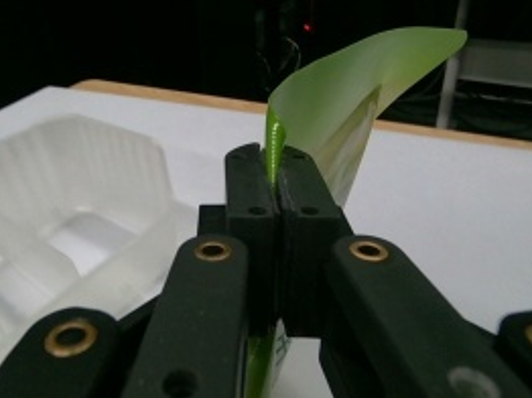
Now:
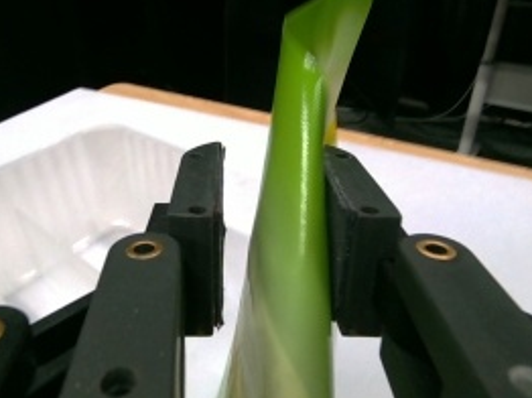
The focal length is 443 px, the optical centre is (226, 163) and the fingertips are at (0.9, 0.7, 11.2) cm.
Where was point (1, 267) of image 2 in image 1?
out of view
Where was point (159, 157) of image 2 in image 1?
[115, 143]
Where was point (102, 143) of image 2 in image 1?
[59, 132]
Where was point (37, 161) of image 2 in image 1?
out of view
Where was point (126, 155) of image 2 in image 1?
[83, 142]
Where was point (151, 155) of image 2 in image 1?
[107, 141]
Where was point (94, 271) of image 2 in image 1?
[62, 256]
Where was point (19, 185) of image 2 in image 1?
out of view
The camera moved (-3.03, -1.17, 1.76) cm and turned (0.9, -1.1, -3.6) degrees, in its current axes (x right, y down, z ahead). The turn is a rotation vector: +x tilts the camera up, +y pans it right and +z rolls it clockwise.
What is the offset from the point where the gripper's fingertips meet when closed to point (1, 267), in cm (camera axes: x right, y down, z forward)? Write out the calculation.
In image 1: out of view, so can't triangulate
Depth ≈ 31.0 cm
Right of the camera ≈ -15.9 cm
Down from the camera ≈ 7.3 cm
Offset = (right, down, depth) − fingertips = (-15.9, 7.3, 31.0) − (0.9, 0.7, 11.2) = (-16.8, 6.6, 19.8) cm
Would closing now pinch that exact spot? no
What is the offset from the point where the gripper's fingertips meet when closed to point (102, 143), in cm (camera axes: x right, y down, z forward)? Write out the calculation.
In image 1: (59, 132)
Lens distortion: small
Corrected for the turn = (59, 132) rotated by (-0.9, 1.1, 3.6) degrees = (71, 129)
Disparity in x = 71 − 102 = -31 px
Pixels from centre = 71 − 226 = -155 px
Depth = (focal length × move right − pixels from centre × move ahead) / disparity = (443 × (-3.03) − (-155) × 1.76) / (-31) = (-1342.29 − (-272.8)) / (-31) = -1069.49 / (-31) = 34.5 cm
Right of the camera = (x − centre x) × depth / focal length = (102 − 226) × 34.5 / 443 = -9.7 cm
Down from the camera = (y − centre y) × depth / focal length = (143 − 163) × 34.5 / 443 = -1.6 cm
Offset = (right, down, depth) − fingertips = (-9.7, -1.6, 34.5) − (0.9, 0.7, 11.2) = (-10.6, -2.3, 23.3) cm
Would closing now pinch that exact spot? no
